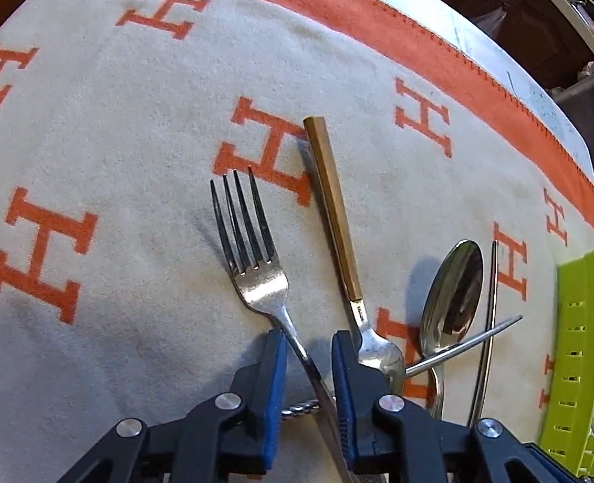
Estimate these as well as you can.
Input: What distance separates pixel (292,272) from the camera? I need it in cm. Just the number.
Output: 13.5
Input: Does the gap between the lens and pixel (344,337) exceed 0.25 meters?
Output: no
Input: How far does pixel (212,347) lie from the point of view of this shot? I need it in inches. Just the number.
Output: 4.6
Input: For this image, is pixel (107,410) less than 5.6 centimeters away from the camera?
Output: no
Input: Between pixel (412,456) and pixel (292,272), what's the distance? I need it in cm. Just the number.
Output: 9.1
